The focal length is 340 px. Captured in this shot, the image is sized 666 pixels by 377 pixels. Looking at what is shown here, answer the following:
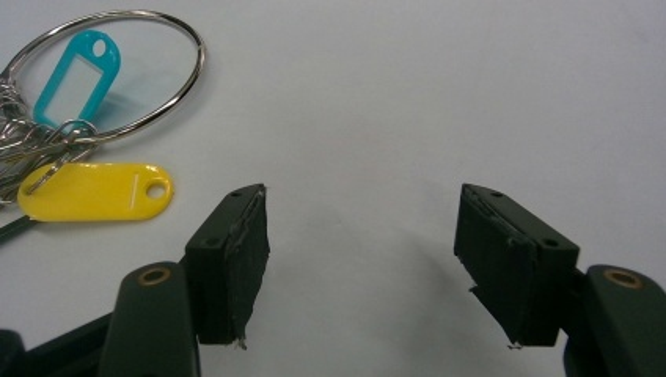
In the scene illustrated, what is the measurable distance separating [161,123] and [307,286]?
0.094 metres

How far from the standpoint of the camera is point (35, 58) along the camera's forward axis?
161 mm

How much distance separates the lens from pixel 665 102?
159mm

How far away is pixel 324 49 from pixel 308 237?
10.0cm

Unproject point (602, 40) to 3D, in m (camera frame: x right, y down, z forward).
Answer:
(0.144, -0.079, 0.181)

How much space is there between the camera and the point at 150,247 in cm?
11.8

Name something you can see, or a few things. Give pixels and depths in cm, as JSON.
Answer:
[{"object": "teal tag", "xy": [74, 66], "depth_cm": 13.7}, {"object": "yellow tag", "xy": [95, 190], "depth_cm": 12.0}]

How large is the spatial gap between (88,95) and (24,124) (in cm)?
2.5

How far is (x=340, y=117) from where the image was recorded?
0.488 ft

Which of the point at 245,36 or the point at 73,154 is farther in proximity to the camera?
the point at 245,36

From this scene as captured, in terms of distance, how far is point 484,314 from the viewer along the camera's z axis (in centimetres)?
11.0

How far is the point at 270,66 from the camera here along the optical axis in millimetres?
163

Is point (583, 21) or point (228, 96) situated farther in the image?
point (583, 21)

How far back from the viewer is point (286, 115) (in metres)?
0.148

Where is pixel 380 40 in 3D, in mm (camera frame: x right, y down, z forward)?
(25, -76, 175)

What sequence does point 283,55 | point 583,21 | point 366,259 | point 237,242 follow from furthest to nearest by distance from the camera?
point 583,21 > point 283,55 > point 366,259 > point 237,242

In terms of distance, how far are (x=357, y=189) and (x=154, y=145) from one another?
0.276 ft

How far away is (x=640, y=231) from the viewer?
12.6 centimetres
